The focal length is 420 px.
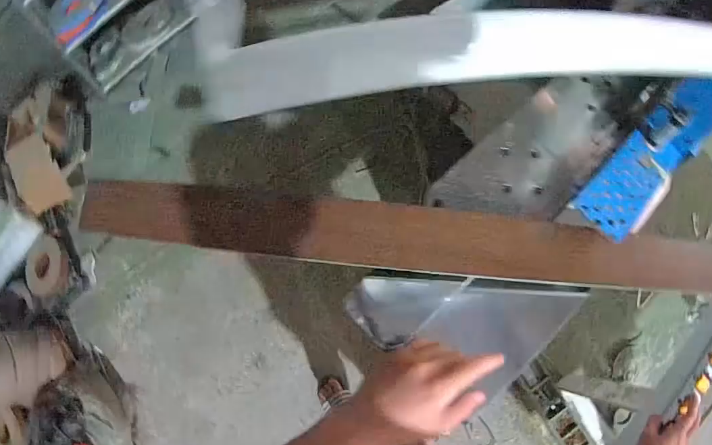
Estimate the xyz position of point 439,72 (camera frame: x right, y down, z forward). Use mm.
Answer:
(25, -48, 126)

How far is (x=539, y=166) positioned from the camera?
1.814 feet

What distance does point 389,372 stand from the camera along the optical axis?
1.166 ft

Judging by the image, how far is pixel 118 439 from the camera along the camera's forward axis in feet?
3.89

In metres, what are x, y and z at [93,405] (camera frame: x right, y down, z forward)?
(-0.986, 0.632, 1.190)

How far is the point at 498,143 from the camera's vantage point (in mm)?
549

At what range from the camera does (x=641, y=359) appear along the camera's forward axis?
1245 mm

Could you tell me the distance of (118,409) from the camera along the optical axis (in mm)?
1248

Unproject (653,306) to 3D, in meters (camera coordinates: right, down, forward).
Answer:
(1.165, 0.327, 1.316)

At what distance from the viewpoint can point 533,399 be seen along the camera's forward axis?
124.8 centimetres

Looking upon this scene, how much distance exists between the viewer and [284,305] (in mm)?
1460

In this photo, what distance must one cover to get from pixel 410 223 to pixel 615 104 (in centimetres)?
40.6

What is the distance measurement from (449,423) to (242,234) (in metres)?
0.33

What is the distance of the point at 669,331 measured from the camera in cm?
127.2
